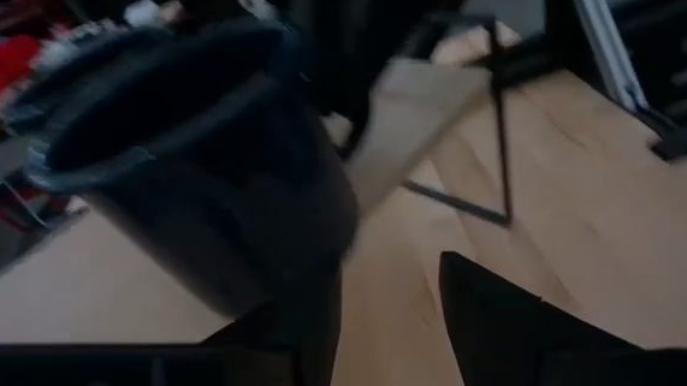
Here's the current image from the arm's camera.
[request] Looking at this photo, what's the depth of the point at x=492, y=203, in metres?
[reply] 0.352 m
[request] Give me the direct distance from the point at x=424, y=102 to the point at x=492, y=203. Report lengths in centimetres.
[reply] 15.6 cm
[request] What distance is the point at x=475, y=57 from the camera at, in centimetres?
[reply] 53.3 cm
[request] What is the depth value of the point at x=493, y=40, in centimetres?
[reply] 22.5 cm
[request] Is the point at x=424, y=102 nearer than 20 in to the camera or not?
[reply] yes
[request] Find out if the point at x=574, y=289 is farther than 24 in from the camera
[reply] no
